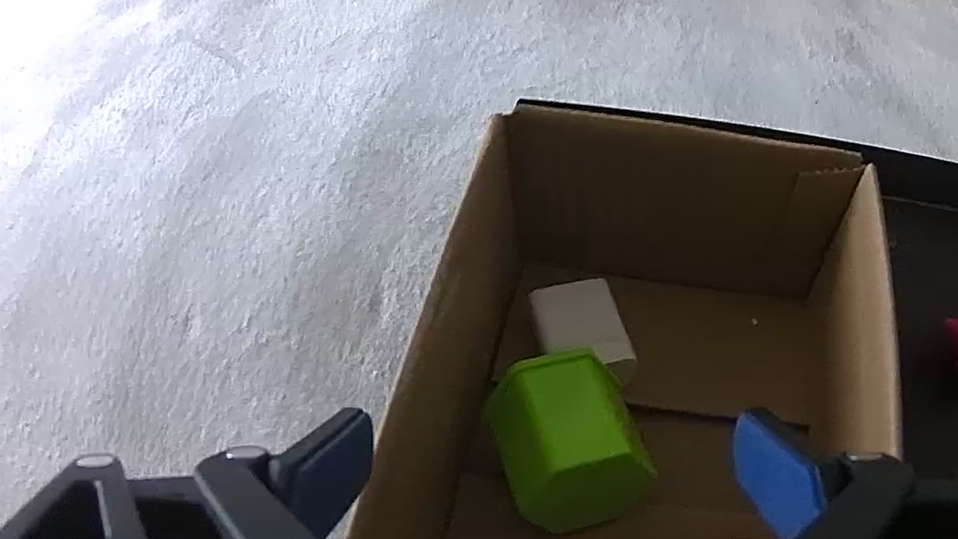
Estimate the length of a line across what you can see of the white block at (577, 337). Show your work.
Physical size ≈ 3.5 cm
Edges: (544, 351), (620, 321)
Size in the image = sqrt((620 - 544)^2 + (351 - 321)^2) = 82 px
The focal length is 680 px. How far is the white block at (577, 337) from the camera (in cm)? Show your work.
Distance = focal length * physical size / size in the image = 680 * 3.5 / 82 = 29.0 cm
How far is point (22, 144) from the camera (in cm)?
46.3
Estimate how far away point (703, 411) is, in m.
0.279
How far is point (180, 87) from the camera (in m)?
0.490
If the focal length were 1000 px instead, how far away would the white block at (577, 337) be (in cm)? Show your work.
Distance = focal length * physical size / size in the image = 1000 * 3.5 / 82 = 42.7 cm
